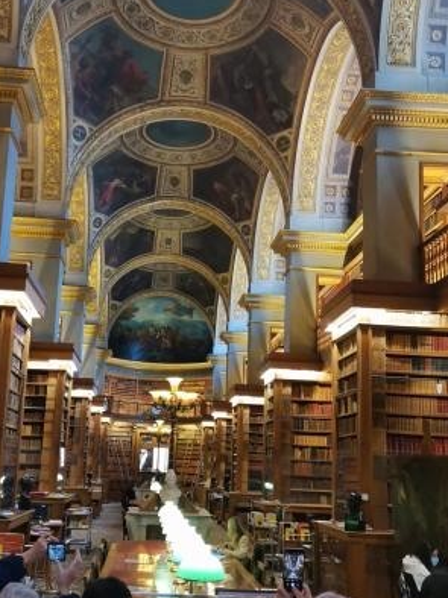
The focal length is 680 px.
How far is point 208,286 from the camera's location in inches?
1175

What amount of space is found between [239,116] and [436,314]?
926cm

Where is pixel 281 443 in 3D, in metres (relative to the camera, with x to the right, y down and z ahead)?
(1.10, 2.79, 12.92)

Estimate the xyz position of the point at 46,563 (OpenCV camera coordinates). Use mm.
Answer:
(-1345, 2008, 4938)

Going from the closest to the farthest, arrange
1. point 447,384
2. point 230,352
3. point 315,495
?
point 447,384 < point 315,495 < point 230,352

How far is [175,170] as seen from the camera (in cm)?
2102

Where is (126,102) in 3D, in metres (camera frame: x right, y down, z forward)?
(-2.36, -4.74, 16.52)

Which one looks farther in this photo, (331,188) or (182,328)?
(182,328)

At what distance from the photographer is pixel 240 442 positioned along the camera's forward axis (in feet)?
60.1

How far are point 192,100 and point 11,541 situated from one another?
13.5m

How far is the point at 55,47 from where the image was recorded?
13.4 metres

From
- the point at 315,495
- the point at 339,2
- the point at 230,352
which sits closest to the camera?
the point at 339,2

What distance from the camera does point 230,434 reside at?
73.4ft

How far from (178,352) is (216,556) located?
26522 mm

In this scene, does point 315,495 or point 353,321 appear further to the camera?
point 315,495

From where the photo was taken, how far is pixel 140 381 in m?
31.6

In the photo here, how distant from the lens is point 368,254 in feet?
30.5

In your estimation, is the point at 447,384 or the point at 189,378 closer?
the point at 447,384

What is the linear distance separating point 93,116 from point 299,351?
749cm

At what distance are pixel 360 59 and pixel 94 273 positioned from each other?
54.2 ft

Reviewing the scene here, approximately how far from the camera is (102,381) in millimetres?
28968

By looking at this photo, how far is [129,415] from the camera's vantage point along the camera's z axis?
30753 mm

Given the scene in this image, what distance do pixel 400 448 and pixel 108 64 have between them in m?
11.2
